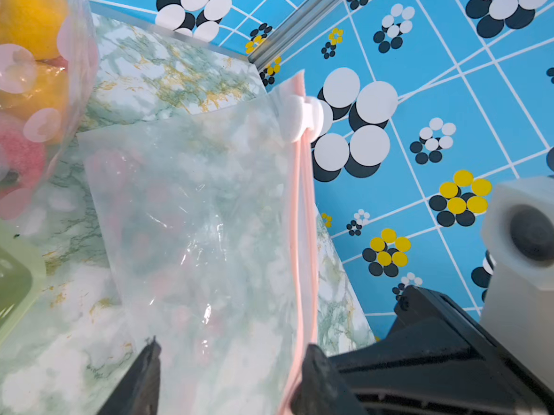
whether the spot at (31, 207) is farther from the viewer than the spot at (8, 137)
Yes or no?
Yes

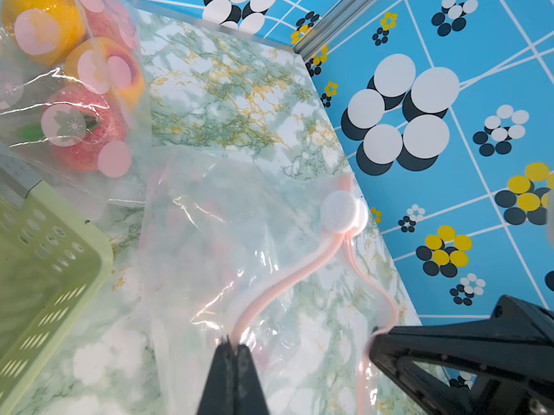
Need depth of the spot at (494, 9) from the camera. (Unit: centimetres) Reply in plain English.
The camera is separated from the spot at (494, 9) by 56 centimetres.

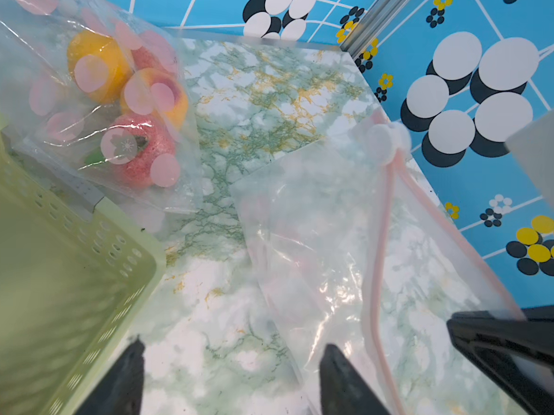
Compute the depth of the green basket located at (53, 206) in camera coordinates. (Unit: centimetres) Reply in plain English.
The distance between the lens and the green basket located at (53, 206) is 23 centimetres.

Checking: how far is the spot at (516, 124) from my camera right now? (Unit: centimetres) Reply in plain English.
From where the picture was taken, the spot at (516, 124) is about 59 centimetres away.

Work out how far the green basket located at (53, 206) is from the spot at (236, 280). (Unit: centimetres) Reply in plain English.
In the real scene, the green basket located at (53, 206) and the spot at (236, 280) are separated by 19 centimetres, point to point.

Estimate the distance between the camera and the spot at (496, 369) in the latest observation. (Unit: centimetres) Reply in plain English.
Measured from the camera, the spot at (496, 369) in the latest observation is 17 centimetres away.

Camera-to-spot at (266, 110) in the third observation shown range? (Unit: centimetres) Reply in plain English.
The camera is separated from the spot at (266, 110) in the third observation shown by 48 centimetres.

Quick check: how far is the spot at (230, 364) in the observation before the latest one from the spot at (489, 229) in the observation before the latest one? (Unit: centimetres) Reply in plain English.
The spot at (230, 364) in the observation before the latest one and the spot at (489, 229) in the observation before the latest one are 66 centimetres apart.

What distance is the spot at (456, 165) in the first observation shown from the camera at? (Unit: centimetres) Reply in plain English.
In camera coordinates, the spot at (456, 165) in the first observation shown has a depth of 62 centimetres.

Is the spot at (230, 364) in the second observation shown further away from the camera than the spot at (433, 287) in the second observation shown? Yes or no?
No

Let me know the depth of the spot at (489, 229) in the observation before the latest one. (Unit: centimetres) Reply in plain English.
The distance between the camera and the spot at (489, 229) in the observation before the latest one comes out to 63 centimetres.

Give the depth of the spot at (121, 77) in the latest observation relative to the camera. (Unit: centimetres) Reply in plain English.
Judging by eye, the spot at (121, 77) in the latest observation is 23 centimetres from the camera.

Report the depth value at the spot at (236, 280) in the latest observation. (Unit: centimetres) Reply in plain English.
From where the picture was taken, the spot at (236, 280) in the latest observation is about 34 centimetres away.

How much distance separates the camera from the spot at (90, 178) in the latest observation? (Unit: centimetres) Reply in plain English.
Seen from the camera, the spot at (90, 178) in the latest observation lies at a depth of 21 centimetres.

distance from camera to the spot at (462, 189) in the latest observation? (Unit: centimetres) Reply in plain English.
The distance between the camera and the spot at (462, 189) in the latest observation comes out to 67 centimetres.

